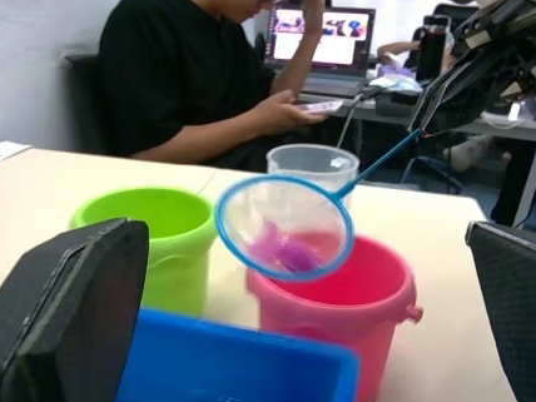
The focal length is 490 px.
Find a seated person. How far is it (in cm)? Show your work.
Position in the image: (202, 65)
Endpoints: (100, 38), (318, 40)
Size in the image = √((318 - 100)² + (40 - 38)²) = 218 px
Actual size ≈ 46.1 cm
Depth = focal length × actual size / size in the image = 490 × 46.1 / 218 = 103.6 cm
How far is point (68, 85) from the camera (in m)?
1.078
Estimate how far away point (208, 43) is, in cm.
100.0
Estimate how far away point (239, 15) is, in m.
1.025
